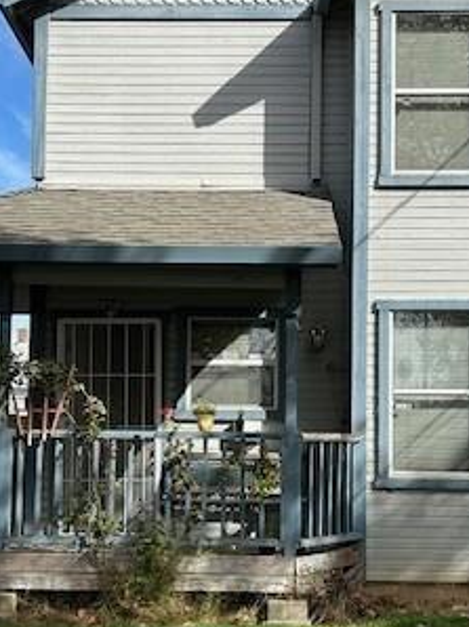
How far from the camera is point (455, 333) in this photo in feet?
33.3

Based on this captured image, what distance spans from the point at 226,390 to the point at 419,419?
6.64ft

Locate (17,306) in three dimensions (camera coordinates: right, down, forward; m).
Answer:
(-2.33, -0.07, 11.64)

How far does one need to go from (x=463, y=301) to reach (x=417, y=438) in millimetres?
1350

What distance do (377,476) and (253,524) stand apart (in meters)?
1.27

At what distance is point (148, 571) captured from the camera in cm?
847

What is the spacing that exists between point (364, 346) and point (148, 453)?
226 centimetres

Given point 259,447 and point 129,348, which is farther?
point 129,348

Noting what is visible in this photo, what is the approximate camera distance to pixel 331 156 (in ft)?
36.7

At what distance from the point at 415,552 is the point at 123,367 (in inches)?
138

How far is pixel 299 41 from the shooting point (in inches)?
446

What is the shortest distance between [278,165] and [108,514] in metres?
4.30

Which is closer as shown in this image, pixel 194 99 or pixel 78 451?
pixel 78 451

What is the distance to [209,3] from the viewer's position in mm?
11458

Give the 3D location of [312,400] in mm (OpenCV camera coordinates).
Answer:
(786, 885, 10859)

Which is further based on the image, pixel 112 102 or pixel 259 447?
pixel 112 102

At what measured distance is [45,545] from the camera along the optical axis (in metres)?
8.78

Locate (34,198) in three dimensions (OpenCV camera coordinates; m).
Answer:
(-1.96, -1.12, 10.65)

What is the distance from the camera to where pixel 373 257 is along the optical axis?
1026 cm

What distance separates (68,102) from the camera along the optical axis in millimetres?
11413

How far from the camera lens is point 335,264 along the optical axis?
8685 mm
